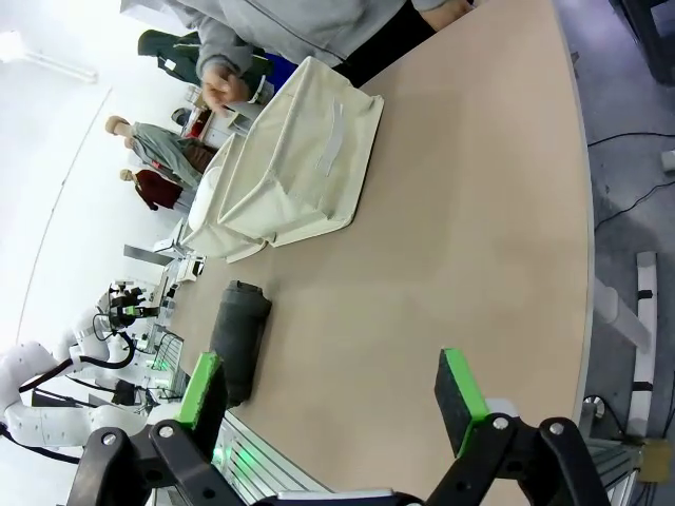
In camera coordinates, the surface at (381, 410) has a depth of 14 inches.
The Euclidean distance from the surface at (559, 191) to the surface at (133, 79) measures 216 inches.
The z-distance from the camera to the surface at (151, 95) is 187 inches.
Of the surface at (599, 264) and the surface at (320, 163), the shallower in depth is the surface at (320, 163).
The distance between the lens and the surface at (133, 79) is 167 inches.
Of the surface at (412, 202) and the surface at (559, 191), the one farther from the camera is the surface at (412, 202).
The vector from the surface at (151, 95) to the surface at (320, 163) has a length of 218 inches.
